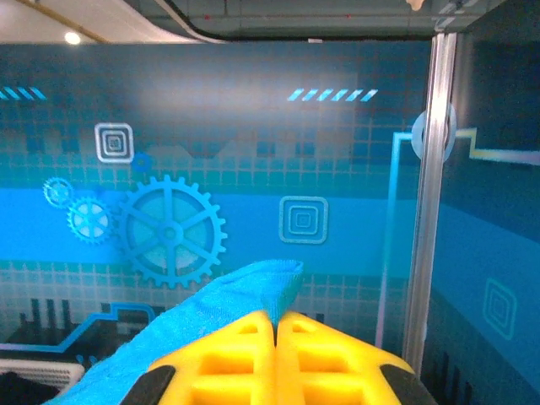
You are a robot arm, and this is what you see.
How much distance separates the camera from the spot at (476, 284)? 57.3 centimetres.
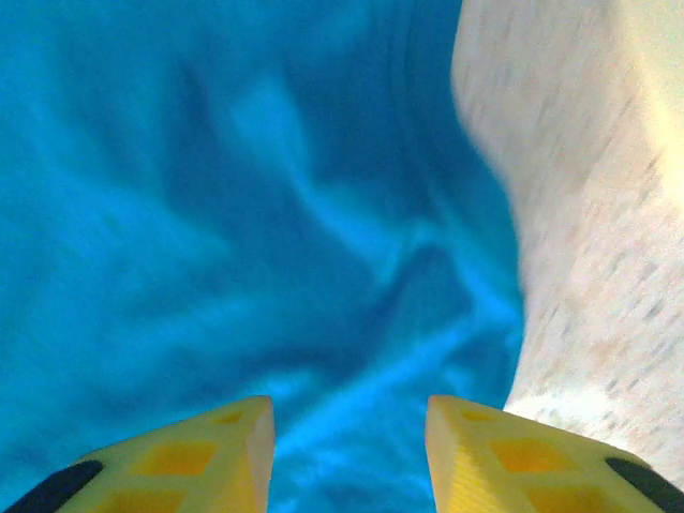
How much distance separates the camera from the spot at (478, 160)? 14.7 centimetres.
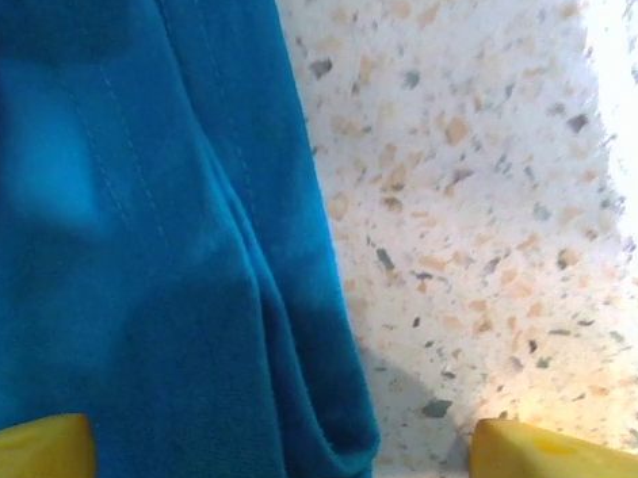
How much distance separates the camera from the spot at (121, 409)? 9.2 centimetres.
